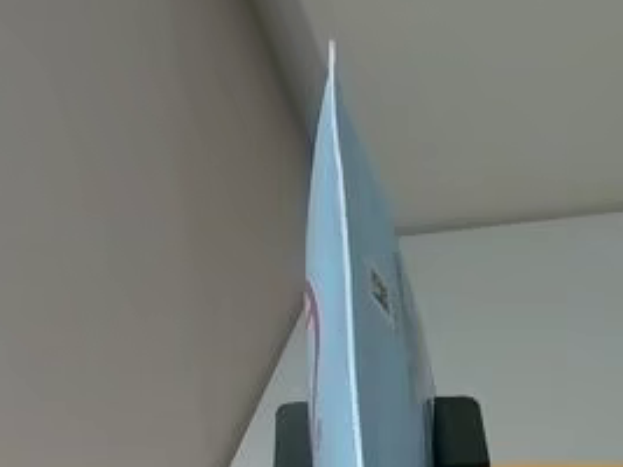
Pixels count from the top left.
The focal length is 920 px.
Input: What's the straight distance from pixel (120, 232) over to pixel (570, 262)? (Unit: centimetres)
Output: 34.3
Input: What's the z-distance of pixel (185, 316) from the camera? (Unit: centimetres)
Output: 56.5
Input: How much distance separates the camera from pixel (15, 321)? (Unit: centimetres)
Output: 42.4
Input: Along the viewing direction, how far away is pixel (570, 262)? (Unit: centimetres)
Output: 68.0
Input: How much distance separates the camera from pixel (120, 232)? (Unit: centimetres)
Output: 51.0
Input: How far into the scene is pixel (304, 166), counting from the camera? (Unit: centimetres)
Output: 76.5
